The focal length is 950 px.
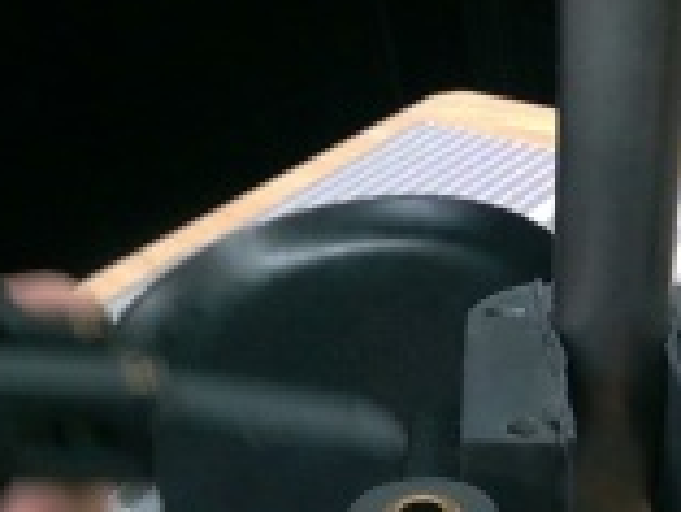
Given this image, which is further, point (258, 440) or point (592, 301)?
point (258, 440)

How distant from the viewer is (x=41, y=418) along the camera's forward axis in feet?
0.515

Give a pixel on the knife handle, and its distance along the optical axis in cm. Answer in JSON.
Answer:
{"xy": [626, 49], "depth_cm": 7.3}

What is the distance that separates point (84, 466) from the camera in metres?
0.158

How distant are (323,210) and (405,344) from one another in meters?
0.111

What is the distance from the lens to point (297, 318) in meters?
0.458

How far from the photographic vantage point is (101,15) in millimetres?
1226

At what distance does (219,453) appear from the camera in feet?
0.476

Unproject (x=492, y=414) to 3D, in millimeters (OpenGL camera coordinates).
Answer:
(12, -13, -75)

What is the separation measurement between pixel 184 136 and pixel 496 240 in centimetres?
93.6

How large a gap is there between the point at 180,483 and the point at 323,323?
30.2 cm

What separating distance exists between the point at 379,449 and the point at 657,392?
60 mm

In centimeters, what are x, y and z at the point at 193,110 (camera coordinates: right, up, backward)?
(-18.9, 19.3, -133.8)

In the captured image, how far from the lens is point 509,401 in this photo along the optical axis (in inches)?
3.02

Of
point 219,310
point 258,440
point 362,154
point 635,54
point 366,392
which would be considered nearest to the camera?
point 635,54

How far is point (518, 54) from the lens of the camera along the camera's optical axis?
1586mm

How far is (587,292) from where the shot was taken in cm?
8.1

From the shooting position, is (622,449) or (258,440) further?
(258,440)
